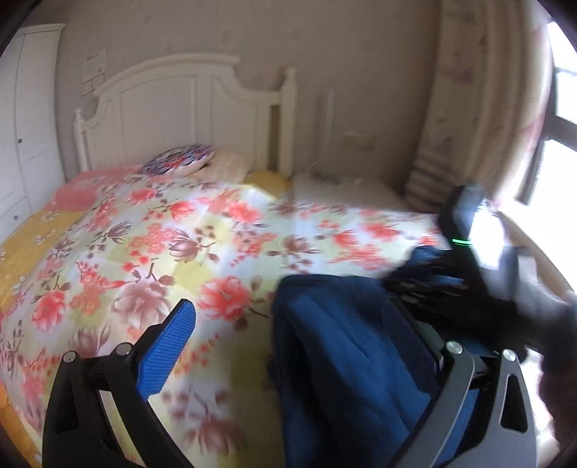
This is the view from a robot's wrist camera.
**Of the spot at pixel (444, 229) and the spot at pixel (141, 304), which is a longer way from the camera?**
spot at pixel (141, 304)

**What's the distance between the spot at pixel (249, 128) and the spot at pixel (109, 122), in cm? Number only.**
94.8

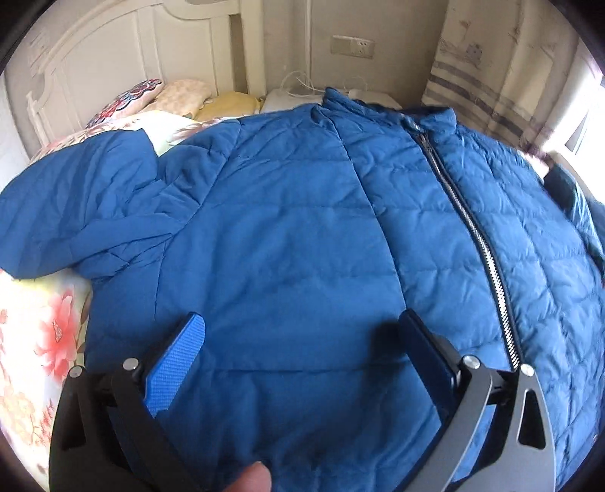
**Of the spot at pixel (439, 211) and the spot at pixel (330, 125), which is a longer way from the camera?**
spot at pixel (330, 125)

**What's the distance between the spot at pixel (361, 421) and the spot at pixel (439, 211), in cm? Number only.**
14.2

